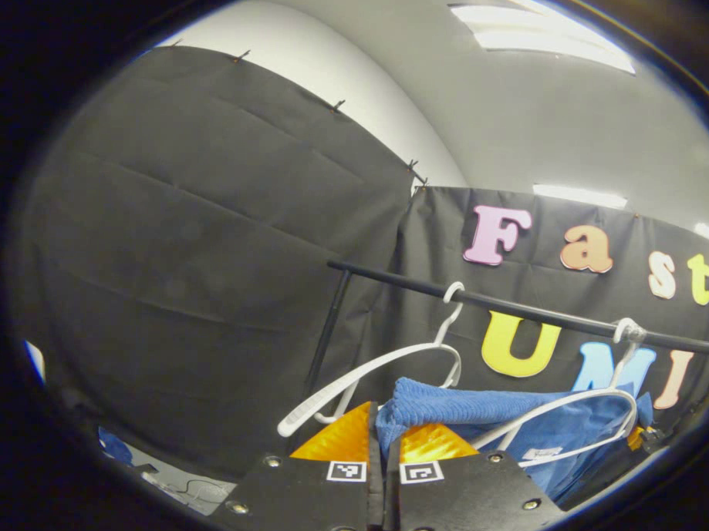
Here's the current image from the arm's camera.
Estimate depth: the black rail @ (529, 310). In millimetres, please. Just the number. 233
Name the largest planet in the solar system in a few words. Jupiter is the largest.
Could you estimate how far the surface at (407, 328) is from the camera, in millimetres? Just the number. 972
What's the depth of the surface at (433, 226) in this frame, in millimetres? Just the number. 1174
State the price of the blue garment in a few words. Can't tell from the photo.
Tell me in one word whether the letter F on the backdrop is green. Pink
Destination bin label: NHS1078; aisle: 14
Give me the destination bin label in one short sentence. The destination bin label is NHS1078.
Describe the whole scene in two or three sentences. A gripper with orange pads reaches toward a clothes rail where white hangers and a blue garment are hanging. Behind it, dark fabric covers the walls, with colorful letters fixed to one side. Bright ceiling lights shine overhead.
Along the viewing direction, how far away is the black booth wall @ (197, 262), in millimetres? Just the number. 661
